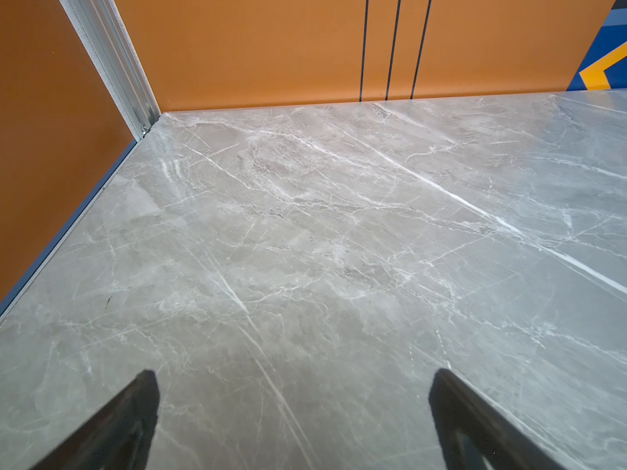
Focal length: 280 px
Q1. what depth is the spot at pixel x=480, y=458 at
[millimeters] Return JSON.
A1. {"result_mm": 86}

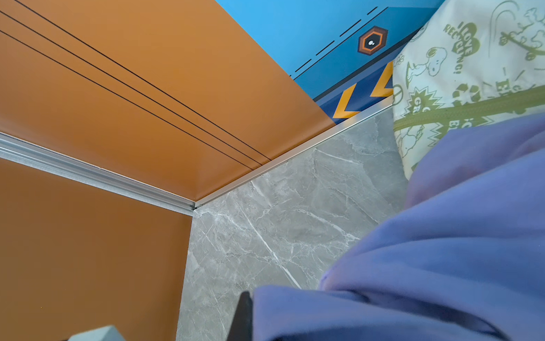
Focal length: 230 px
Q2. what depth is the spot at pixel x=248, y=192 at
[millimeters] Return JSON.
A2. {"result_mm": 646}

